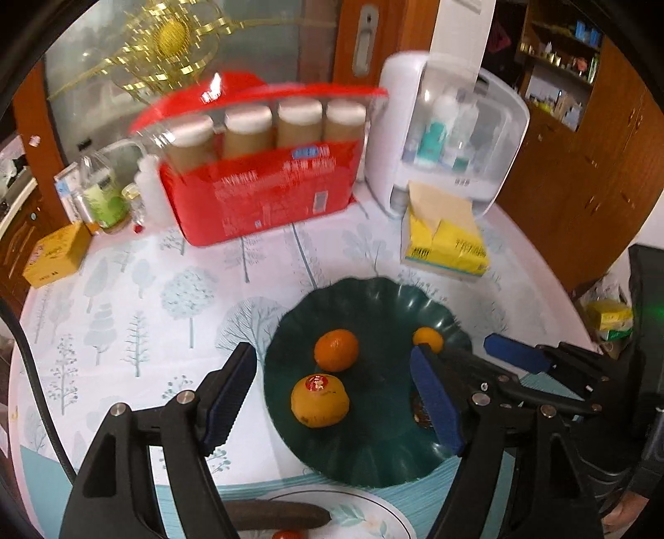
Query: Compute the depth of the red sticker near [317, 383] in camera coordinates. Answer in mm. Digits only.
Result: 208
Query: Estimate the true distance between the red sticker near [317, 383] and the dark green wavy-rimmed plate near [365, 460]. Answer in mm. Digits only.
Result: 97
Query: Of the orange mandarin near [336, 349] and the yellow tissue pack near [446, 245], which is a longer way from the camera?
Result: yellow tissue pack
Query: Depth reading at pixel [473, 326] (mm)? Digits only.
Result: 317
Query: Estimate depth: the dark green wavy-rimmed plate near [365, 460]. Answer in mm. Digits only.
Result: 201
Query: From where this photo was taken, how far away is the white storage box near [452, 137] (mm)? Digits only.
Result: 363
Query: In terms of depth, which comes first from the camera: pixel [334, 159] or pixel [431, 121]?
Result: pixel [334, 159]
